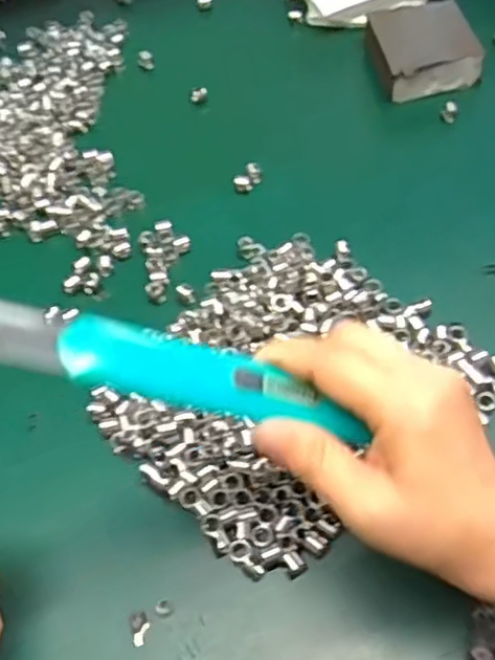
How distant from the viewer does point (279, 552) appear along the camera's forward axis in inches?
12.49

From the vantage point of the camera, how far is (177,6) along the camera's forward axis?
62.5 cm

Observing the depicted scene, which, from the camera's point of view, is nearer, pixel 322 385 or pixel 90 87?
pixel 322 385

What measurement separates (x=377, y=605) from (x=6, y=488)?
19.5cm

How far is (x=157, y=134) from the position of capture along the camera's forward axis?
521mm

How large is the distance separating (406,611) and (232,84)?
41.3 cm

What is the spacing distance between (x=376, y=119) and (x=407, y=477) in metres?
0.358

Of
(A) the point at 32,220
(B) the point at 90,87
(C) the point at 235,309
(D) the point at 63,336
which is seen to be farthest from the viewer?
(B) the point at 90,87

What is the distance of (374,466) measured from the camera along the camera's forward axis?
0.823ft

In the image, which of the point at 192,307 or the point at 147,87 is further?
the point at 147,87

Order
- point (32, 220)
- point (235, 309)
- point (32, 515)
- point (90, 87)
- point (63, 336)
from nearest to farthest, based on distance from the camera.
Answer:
point (63, 336), point (32, 515), point (235, 309), point (32, 220), point (90, 87)

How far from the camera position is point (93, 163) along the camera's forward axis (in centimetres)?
49.5

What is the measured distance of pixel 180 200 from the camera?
1.554 ft

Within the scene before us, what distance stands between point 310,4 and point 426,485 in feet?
1.530

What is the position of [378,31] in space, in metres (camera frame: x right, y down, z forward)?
(0.100, -0.224, 0.534)

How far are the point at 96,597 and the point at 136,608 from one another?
0.80 inches

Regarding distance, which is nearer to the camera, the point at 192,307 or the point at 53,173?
the point at 192,307

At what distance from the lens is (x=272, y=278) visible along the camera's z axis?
41.1 cm

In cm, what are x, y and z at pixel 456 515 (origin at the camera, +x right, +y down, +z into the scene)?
(7.4, 6.6, 24.0)

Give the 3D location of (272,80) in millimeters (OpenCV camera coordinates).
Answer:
(21, -195, 559)

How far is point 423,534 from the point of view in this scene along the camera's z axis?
0.241 metres

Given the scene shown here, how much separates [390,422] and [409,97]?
13.52 inches

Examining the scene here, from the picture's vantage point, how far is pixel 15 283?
44.6 cm
